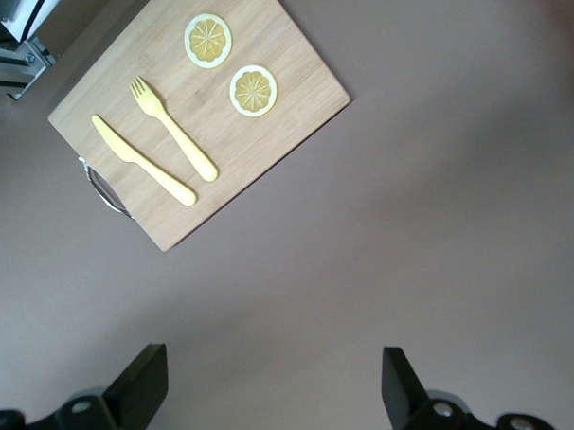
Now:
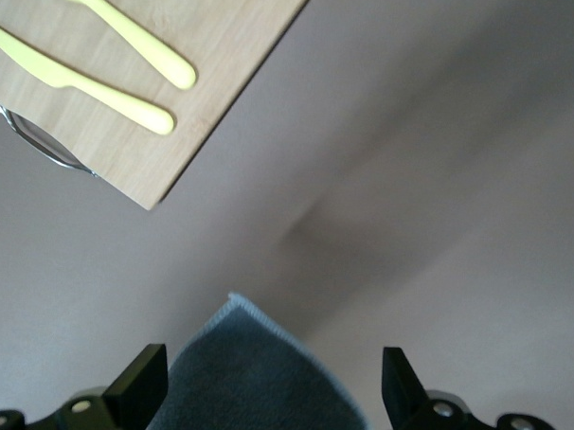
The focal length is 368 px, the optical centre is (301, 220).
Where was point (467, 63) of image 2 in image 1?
[395, 204]
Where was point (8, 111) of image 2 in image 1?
[88, 167]
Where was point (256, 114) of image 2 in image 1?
[252, 205]
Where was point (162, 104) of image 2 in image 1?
[191, 186]
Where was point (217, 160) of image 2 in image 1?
[219, 228]
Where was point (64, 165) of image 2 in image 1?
[114, 208]
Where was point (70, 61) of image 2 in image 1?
[139, 147]
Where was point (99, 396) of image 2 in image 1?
on the gripper
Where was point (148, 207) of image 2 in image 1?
[163, 249]
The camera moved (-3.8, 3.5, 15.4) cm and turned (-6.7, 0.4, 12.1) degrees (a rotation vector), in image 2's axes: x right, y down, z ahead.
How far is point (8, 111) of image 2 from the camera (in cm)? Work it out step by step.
Same point in image 1: (88, 167)
Lens distortion: small
With the camera's turn undone = (88, 167) rotated by (6.7, -0.4, -12.1) degrees = (70, 170)
Parallax in x = 70 - 8 = 62 px
Pixels from centre = 70 - 301 = -231 px
Depth = (focal length * move right - pixels from centre * move ahead) / parallax = (368 * (-3.8) - (-231) * 15.4) / 62 = (-1398.4 - (-3557.4)) / 62 = 2159 / 62 = 34.8 cm
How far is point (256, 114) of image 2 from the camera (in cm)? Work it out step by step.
Same point in image 1: (252, 205)
Lens distortion: small
With the camera's turn undone = (252, 205) rotated by (6.7, -0.4, -12.1) degrees = (242, 173)
Parallax in y = 173 - 114 = 59 px
Pixels from centre = 173 - 220 = -47 px
Depth = (focal length * move down - pixels from centre * move ahead) / parallax = (368 * 3.5 - (-47) * 15.4) / 59 = (1288 - (-723.8)) / 59 = 2011.8 / 59 = 34.1 cm
